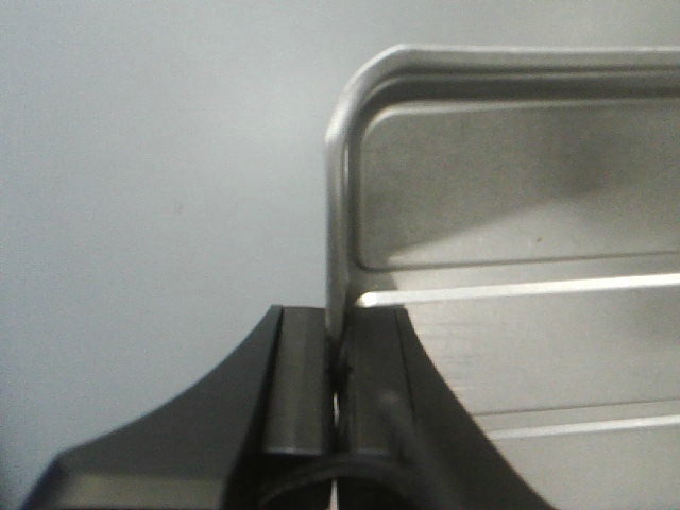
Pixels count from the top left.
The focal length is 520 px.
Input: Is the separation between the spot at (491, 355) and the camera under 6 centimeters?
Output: No
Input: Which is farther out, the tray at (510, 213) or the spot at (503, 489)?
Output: tray at (510, 213)
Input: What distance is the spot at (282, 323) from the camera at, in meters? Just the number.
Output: 0.112
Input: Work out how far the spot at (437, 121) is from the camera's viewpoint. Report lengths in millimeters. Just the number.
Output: 128
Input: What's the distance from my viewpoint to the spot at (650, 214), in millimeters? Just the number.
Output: 144
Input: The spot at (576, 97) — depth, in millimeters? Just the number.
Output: 132
